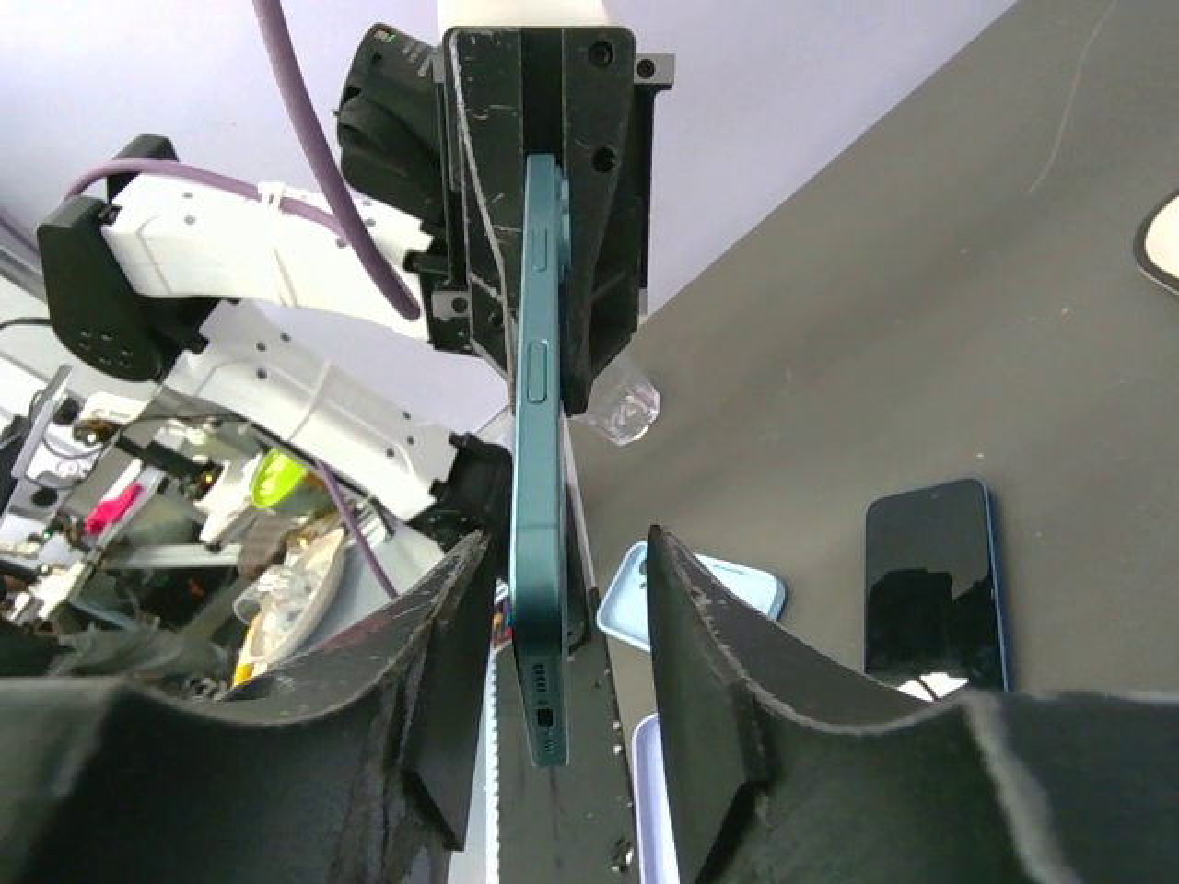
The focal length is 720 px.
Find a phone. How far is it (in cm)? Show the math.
Pixel: (934, 630)
Edges: (866, 598), (1000, 583)
Size in pixels = √((1000 - 866)² + (598 - 583)²) = 135 px
Real size ≈ 6.9 cm
Distance = focal length · real size / size in pixels = 720 · 6.9 / 135 = 36.8 cm
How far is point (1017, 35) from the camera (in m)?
0.622
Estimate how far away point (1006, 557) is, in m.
0.374
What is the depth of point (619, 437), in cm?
68.2
